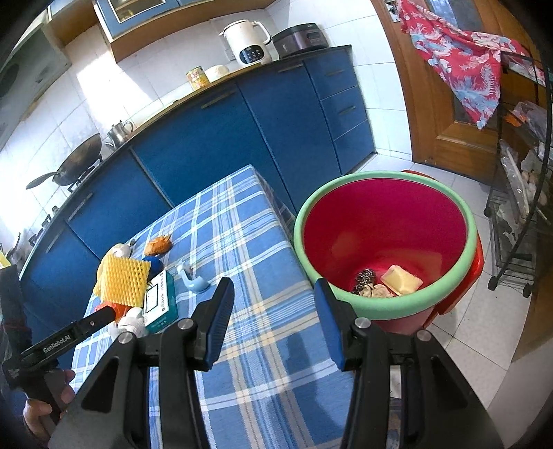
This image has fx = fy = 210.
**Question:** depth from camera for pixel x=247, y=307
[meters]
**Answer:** 0.212m

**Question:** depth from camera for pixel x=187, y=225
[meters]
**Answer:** 0.403m

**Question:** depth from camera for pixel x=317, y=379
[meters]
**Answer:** 0.133m

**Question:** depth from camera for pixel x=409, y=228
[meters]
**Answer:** 0.339m

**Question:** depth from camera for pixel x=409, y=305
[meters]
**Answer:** 0.155m

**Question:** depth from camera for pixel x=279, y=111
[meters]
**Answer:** 0.830m

